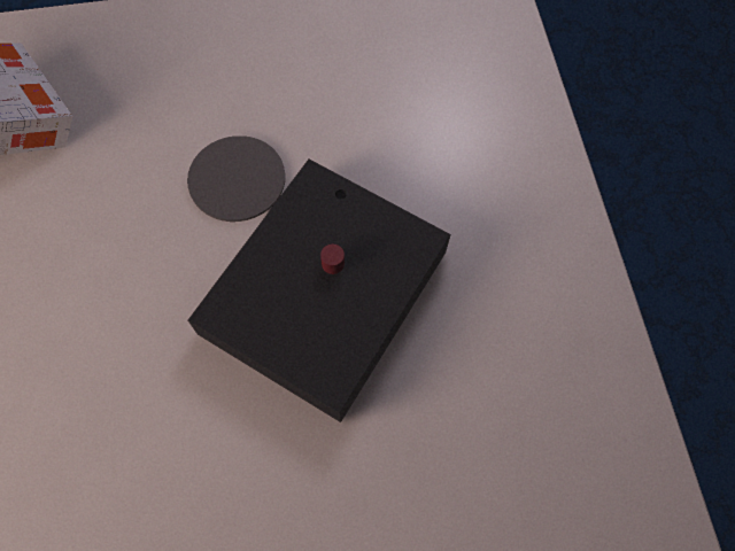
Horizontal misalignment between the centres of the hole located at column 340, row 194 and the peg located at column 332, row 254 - 3 inches
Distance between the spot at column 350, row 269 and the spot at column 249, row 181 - 6 inches
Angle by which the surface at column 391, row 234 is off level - 0 deg
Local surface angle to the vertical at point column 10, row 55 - 57 deg
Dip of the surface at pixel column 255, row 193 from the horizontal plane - 0 deg
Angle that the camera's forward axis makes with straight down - 23 deg
